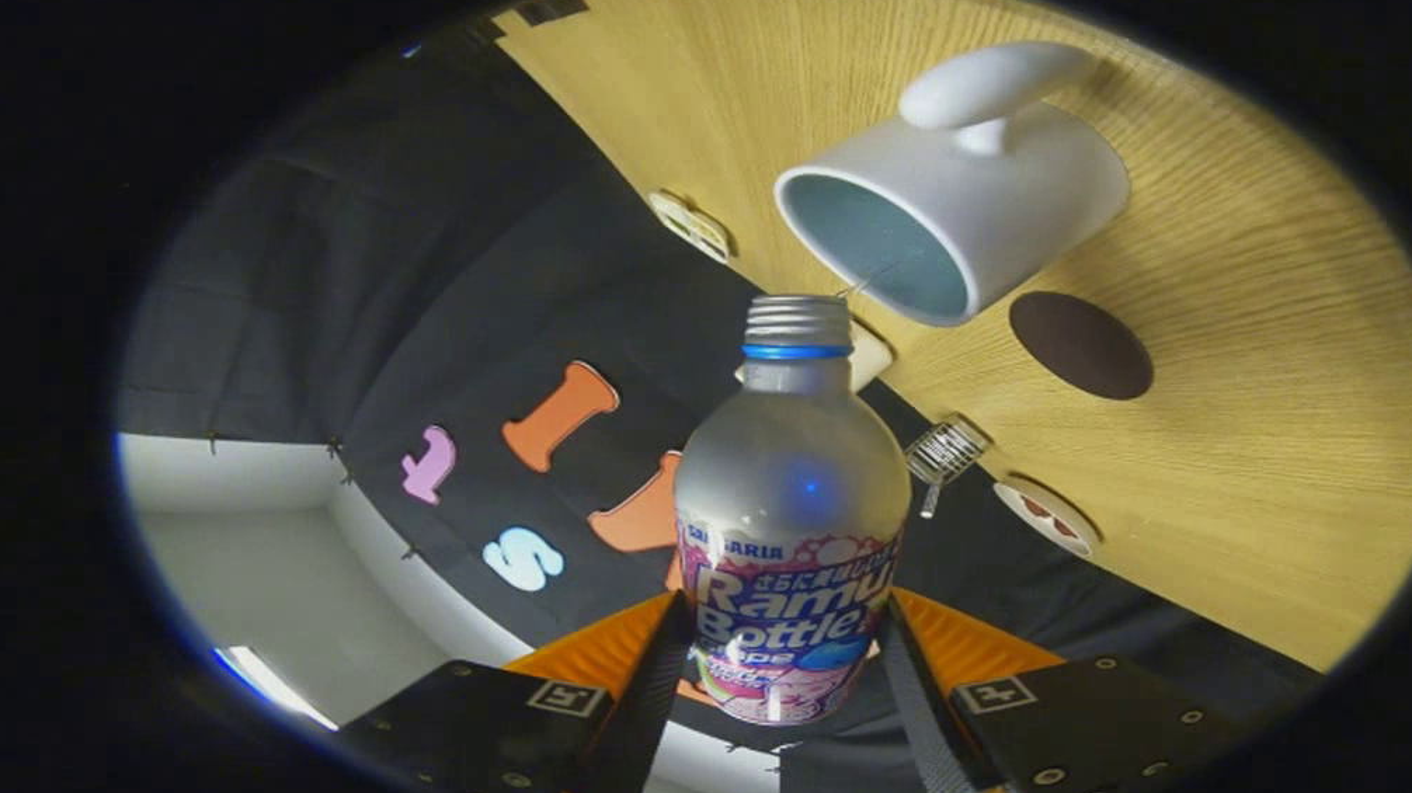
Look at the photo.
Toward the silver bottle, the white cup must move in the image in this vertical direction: down.
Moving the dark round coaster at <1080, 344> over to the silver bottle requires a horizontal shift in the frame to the left.
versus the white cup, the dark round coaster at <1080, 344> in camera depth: farther
